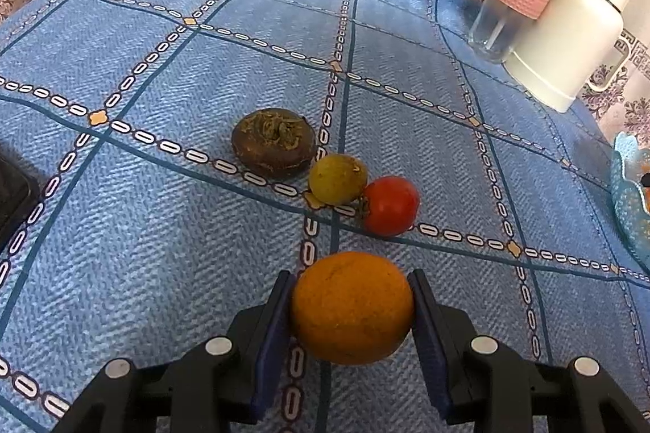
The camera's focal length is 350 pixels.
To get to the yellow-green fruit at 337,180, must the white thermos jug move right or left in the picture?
Left
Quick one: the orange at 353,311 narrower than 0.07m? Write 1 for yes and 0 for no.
1
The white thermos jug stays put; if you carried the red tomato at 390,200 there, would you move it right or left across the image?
Right
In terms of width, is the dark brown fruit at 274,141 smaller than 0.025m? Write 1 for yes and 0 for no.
0
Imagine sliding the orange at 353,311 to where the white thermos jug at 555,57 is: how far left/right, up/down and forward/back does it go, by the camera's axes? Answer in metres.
0.277m to the right, 0.214m up and 0.301m forward
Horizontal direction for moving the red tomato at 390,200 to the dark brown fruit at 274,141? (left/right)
Left
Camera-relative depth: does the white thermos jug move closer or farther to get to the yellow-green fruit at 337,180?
Closer
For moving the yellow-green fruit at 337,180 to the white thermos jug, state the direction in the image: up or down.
Up
